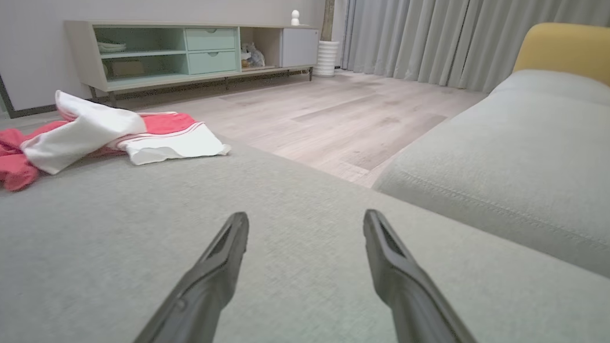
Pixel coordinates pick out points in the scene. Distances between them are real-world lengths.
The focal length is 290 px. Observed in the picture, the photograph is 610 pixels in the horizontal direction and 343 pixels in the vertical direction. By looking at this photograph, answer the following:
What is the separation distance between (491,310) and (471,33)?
140.40 inches

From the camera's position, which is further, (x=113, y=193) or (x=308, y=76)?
(x=308, y=76)

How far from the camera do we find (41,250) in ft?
0.672

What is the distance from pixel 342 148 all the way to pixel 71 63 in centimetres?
177.5

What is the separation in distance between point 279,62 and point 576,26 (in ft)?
7.295

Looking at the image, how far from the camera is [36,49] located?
163.8 centimetres

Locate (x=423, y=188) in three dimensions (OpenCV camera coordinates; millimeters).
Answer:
(185, 26, 447)

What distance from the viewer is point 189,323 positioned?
2.53 inches

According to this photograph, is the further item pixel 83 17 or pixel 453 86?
pixel 453 86

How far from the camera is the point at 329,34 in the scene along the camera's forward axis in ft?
10.703

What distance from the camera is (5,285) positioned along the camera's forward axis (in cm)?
17.4

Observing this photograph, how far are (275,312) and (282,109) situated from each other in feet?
6.416

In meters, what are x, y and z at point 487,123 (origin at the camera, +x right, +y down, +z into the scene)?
(0.406, -0.107, 0.646)

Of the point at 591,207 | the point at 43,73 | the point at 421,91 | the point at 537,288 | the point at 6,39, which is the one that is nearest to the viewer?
the point at 537,288

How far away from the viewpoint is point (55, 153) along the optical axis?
12.33 inches

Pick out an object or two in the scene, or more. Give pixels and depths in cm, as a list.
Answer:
- garment (76,140): 32.4 cm
- yellow backrest (597,53): 186.5 cm

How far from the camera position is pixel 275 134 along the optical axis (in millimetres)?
1580

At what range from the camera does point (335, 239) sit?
0.230 metres
